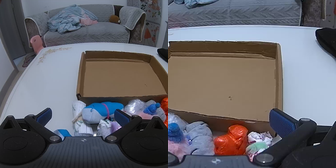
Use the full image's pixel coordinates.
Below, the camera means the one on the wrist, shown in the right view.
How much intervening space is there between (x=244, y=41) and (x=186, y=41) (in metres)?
0.16

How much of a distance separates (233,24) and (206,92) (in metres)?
1.02

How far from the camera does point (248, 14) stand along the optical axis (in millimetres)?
1177

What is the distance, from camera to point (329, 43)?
41.7 cm

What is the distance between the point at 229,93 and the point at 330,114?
0.21 metres

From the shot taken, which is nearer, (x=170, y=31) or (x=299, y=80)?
(x=299, y=80)

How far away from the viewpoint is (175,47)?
43.3cm

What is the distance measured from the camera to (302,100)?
319 millimetres

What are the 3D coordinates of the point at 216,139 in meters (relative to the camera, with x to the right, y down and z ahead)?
(-0.044, 0.072, 0.201)

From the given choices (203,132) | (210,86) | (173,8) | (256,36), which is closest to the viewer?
(203,132)

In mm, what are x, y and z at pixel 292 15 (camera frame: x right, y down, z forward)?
(330, -514, 1172)

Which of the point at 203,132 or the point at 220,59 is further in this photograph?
the point at 220,59

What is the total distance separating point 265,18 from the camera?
46.91 inches

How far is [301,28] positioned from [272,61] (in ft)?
0.83

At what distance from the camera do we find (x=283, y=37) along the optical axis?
51.7 centimetres

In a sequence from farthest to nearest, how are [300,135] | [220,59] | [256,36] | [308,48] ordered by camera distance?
[256,36], [308,48], [220,59], [300,135]

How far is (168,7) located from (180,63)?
3.717 feet

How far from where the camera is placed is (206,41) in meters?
0.42

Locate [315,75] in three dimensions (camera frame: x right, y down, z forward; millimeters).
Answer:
(155, -19, 375)

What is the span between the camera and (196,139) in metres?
0.20

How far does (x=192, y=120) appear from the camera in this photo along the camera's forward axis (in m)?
0.24

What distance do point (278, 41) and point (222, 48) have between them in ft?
0.61

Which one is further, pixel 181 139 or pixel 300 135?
pixel 181 139
